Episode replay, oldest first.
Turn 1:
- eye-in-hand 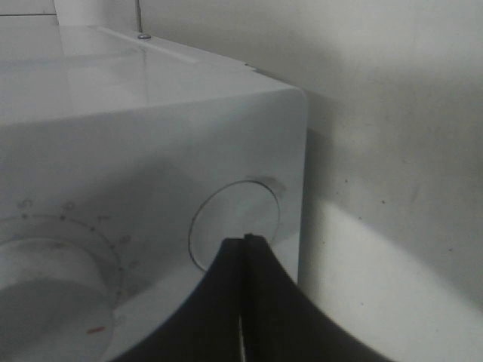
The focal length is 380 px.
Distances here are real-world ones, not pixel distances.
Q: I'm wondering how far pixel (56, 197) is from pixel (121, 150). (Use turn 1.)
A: 19 millimeters
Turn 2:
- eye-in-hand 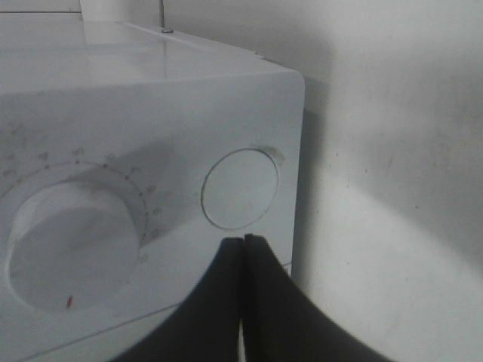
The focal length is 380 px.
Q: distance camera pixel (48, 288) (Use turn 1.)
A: 85 millimeters
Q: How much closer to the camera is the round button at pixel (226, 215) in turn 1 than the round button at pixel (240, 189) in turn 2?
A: 29 millimeters
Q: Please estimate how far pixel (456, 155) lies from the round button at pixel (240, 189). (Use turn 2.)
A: 76 millimeters
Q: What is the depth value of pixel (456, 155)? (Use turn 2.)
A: 116 millimeters
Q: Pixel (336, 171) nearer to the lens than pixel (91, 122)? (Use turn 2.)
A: No
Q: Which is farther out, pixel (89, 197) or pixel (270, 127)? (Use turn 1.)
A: Pixel (270, 127)
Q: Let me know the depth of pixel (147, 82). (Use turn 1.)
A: 128 millimeters
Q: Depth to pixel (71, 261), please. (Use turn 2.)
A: 112 millimeters
